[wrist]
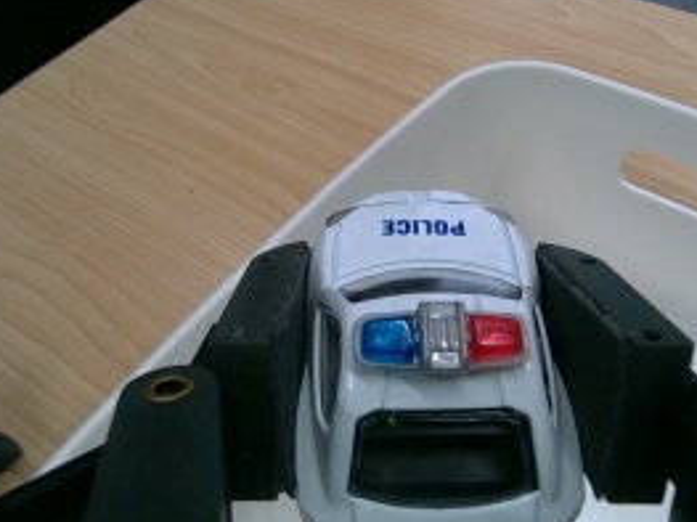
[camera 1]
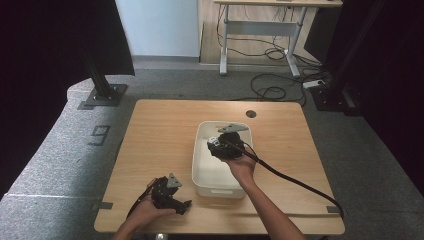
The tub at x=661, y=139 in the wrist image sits 20.3 centimetres from the camera.
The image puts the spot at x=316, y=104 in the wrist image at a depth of 35.5 centimetres.
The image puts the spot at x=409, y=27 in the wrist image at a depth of 39.1 centimetres.
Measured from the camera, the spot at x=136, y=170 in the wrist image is 33.8 centimetres away.
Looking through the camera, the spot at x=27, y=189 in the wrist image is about 33.9 centimetres away.
